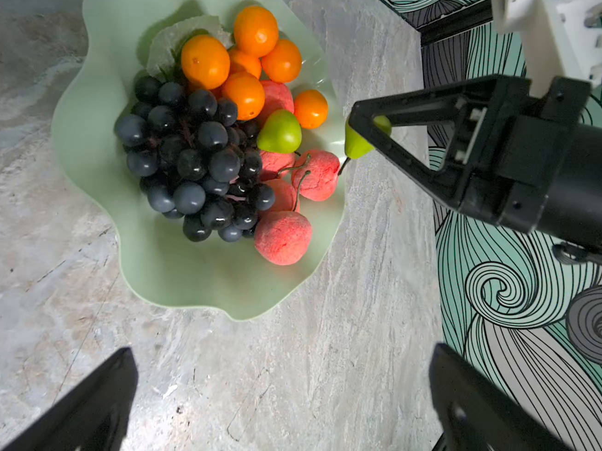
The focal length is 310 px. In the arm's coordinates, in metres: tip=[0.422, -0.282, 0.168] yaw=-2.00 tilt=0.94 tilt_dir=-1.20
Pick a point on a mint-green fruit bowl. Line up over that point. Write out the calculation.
Mint-green fruit bowl: at (178, 273)
Where the gripper would land: (152, 307)
Offset right in the image ≈ 0.019 m
Offset up in the image ≈ 0.014 m
Image right, in the arm's axes = (cos(yaw), sin(yaw)) = (cos(-2.00), sin(-2.00)) = (-0.416, -0.909)
Image up, in the arm's axes = (-sin(yaw), cos(yaw)) = (0.909, -0.416)
Move = offset right × image right + offset up × image up = 0.019 × (-0.416, -0.909) + 0.014 × (0.909, -0.416) = (0.005, -0.023) m
Target = tip + move = (0.422, -0.282) + (0.005, -0.023) = (0.427, -0.305) m
Length of the move = √(0.005² + (-0.023)²) = 0.024 m
Lined up before the move (within 0.02 m)? 0.024 ≥ 0.02, so no
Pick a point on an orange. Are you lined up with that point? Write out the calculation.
Orange: at (255, 28)
Where the gripper would land: (152, 307)
Offset right in the image ≈ 0.056 m
Offset up in the image ≈ 0.170 m
Image right, in the arm's axes = (cos(yaw), sin(yaw)) = (cos(-2.00), sin(-2.00)) = (-0.416, -0.909)
Image up, in the arm's axes = (-sin(yaw), cos(yaw)) = (0.909, -0.416)
Move = offset right × image right + offset up × image up = 0.056 × (-0.416, -0.909) + 0.170 × (0.909, -0.416) = (0.131, -0.122) m
Target = tip + move = (0.422, -0.282) + (0.131, -0.122) = (0.553, -0.404) m
Length of the move = √(0.131² + (-0.122)²) = 0.179 m
Lined up (within 0.02 m)? 0.179 ≥ 0.02, so no
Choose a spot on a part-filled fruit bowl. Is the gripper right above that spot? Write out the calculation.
Part-filled fruit bowl: at (185, 143)
Where the gripper would land: (152, 307)
Offset right in the image ≈ 0.015 m
Offset up in the image ≈ 0.087 m
Image right, in the arm's axes = (cos(yaw), sin(yaw)) = (cos(-2.00), sin(-2.00)) = (-0.416, -0.909)
Image up, in the arm's axes = (-sin(yaw), cos(yaw)) = (0.909, -0.416)
Move = offset right × image right + offset up × image up = 0.015 × (-0.416, -0.909) + 0.087 × (0.909, -0.416) = (0.073, -0.050) m
Target = tip + move = (0.422, -0.282) + (0.073, -0.050) = (0.495, -0.332) m
Length of the move = √(0.073² + (-0.050)²) = 0.088 m
Lined up (within 0.02 m)? 0.088 ≥ 0.02, so no
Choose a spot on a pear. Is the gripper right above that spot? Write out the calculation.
Pear: at (280, 135)
Where the gripper would land: (152, 307)
Offset right in the image ≈ 0.085 m
Offset up in the image ≈ 0.104 m
Image right, in the arm's axes = (cos(yaw), sin(yaw)) = (cos(-2.00), sin(-2.00)) = (-0.416, -0.909)
Image up, in the arm's axes = (-sin(yaw), cos(yaw)) = (0.909, -0.416)
Move = offset right × image right + offset up × image up = 0.085 × (-0.416, -0.909) + 0.104 × (0.909, -0.416) = (0.059, -0.121) m
Target = tip + move = (0.422, -0.282) + (0.059, -0.121) = (0.481, -0.403) m
Length of the move = √(0.059² + (-0.121)²) = 0.135 m
Lined up (within 0.02 m)? 0.135 ≥ 0.02, so no
